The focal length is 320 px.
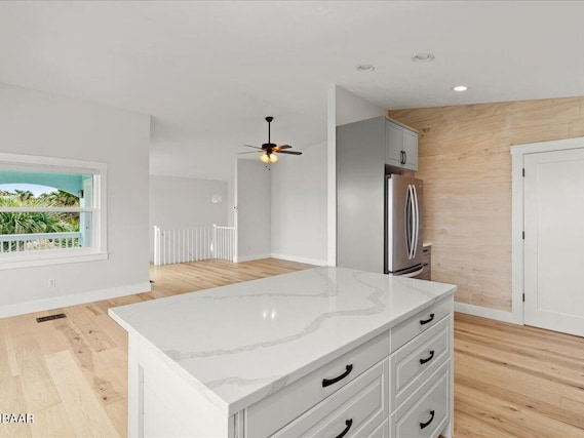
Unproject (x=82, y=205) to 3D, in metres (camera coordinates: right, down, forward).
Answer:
(-2.95, -0.19, 4.35)

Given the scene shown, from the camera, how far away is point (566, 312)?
11.6 ft

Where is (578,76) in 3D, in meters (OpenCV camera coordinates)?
(2.55, -1.27, 2.94)

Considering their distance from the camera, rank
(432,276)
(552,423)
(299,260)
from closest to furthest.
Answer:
(552,423) → (432,276) → (299,260)

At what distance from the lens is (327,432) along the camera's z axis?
1.00 metres

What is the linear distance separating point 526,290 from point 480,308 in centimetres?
52

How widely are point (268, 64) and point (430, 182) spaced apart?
2.66m

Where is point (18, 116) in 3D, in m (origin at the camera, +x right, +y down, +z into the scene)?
(-3.22, -1.21, 3.61)

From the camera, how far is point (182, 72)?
11.2ft

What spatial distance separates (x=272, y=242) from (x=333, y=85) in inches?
219

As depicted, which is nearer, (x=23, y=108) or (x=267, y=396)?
(x=267, y=396)

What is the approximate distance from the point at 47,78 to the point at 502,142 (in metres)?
5.29

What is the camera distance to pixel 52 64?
3134 millimetres

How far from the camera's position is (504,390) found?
2.39m

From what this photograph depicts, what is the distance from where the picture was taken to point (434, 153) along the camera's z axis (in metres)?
4.36

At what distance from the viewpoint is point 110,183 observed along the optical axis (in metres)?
4.36

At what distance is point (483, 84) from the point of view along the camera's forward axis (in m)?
3.35

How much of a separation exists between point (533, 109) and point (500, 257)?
173cm

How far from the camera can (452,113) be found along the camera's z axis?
4183 mm

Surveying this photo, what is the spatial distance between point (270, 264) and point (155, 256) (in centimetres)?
285

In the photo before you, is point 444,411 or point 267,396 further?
point 444,411

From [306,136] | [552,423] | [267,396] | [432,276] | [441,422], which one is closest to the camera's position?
[267,396]

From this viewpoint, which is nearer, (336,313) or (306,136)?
(336,313)
